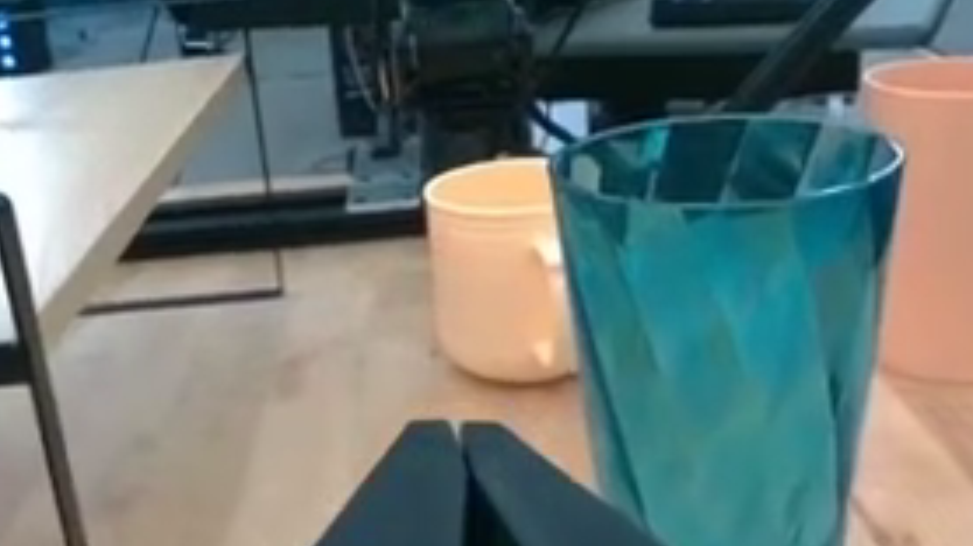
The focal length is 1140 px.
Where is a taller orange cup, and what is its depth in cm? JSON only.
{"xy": [964, 113], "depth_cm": 44.5}
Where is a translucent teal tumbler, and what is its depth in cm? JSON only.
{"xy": [722, 215], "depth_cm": 26.1}
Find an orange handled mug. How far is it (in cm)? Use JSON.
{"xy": [498, 348], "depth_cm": 52.4}
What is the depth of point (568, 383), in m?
0.532
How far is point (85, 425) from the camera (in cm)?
55.2
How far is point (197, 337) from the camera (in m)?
0.639
